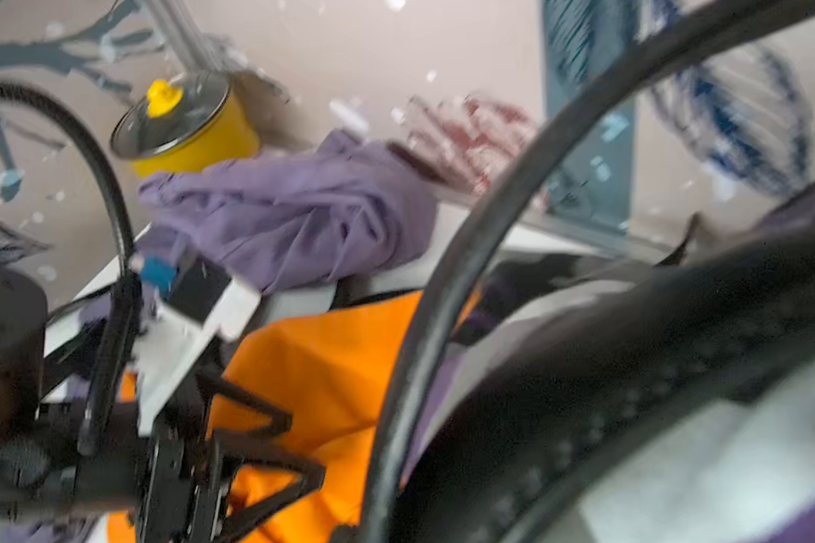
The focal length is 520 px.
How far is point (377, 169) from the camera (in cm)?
52.3
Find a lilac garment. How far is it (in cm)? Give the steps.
Pixel: (297, 219)
Edges: (271, 156), (301, 285)
Span in the image = sqrt((301 - 271)**2 + (285 - 156)**2) = 132 px
Real span ~ 12.7 cm
Distance from the camera = focal length * real span / span in the image = 520 * 12.7 / 132 = 50.0 cm
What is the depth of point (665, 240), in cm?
51.2
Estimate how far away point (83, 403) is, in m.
0.283
